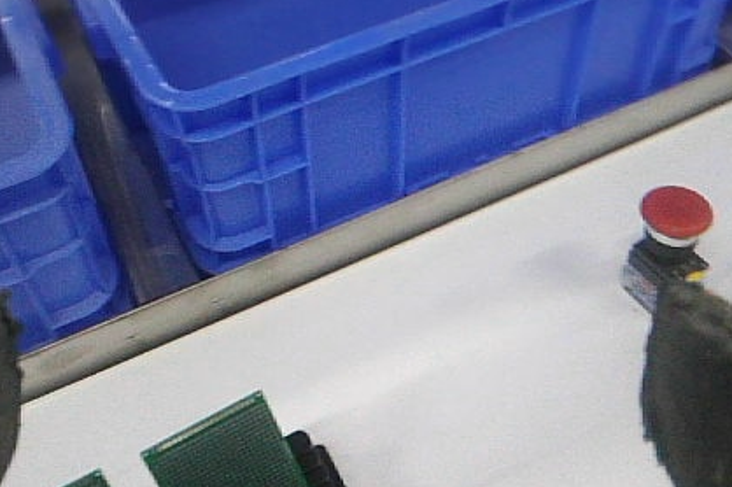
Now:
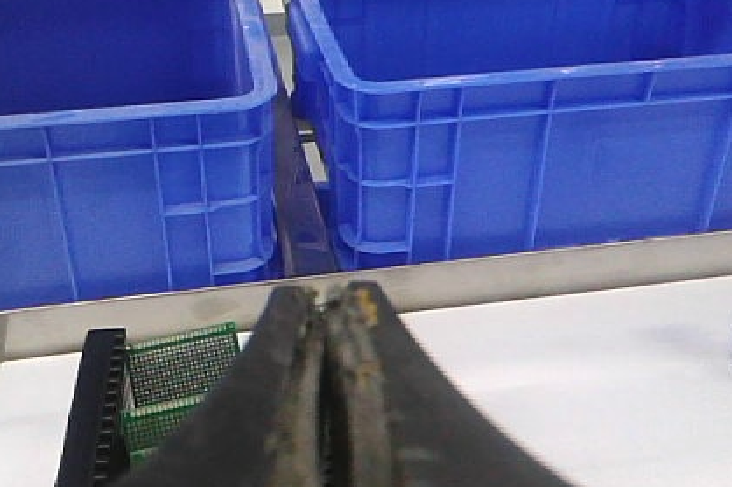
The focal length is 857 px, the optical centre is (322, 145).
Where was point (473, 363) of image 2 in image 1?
[366, 350]
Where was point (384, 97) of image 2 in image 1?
[211, 109]
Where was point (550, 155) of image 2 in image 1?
[409, 102]
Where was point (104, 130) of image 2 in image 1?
out of view
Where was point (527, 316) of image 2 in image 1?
[408, 266]
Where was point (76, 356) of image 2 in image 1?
out of view
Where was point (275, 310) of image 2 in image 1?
on the gripper
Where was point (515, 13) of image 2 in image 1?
out of view
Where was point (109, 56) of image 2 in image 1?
out of view
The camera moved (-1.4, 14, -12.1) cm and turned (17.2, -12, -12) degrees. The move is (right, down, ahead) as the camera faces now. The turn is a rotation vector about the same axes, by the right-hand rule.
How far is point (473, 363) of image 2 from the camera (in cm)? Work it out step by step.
Same point in image 1: (366, 350)
Lens distortion: small
Corrected for the turn = (366, 350) rotated by (-17.2, 12, 12) degrees = (487, 690)
Disparity in y = 690 - 363 = 327 px
Pixels from centre = 690 - 145 = 545 px
Depth = (focal length * move down - pixels from centre * move ahead) / disparity = (857 * 14 - 545 * (-12.1)) / 327 = (11998 - (-6594.5)) / 327 = 18592.5 / 327 = 56.9 cm
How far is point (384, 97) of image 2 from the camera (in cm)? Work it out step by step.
Same point in image 1: (211, 109)
Lens distortion: small
Corrected for the turn = (211, 109) rotated by (-17.2, 12, 12) degrees = (373, 366)
Disparity in y = 366 - 97 = 269 px
Pixels from centre = 366 - 145 = 221 px
Depth = (focal length * move down - pixels from centre * move ahead) / disparity = (857 * 14 - 221 * (-12.1)) / 269 = (11998 - (-2674.1)) / 269 = 14672.1 / 269 = 54.5 cm
